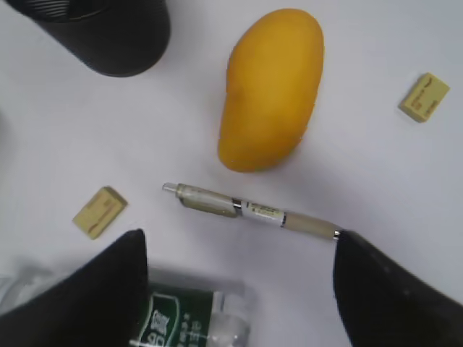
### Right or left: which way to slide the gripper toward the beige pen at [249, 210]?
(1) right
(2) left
(1) right

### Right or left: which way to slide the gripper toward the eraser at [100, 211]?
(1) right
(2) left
(2) left

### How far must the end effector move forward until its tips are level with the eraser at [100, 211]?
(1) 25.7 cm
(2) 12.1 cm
(2) 12.1 cm

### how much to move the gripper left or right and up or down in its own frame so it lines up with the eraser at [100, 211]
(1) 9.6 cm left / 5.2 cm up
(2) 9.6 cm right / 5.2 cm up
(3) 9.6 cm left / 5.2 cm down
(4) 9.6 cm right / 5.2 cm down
(3) 9.6 cm left / 5.2 cm down

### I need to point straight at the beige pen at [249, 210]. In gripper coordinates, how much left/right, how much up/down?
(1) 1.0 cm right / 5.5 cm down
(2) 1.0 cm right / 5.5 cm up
(1) 1.0 cm right / 5.5 cm down

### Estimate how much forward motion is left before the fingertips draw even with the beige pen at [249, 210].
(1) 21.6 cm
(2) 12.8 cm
(2) 12.8 cm

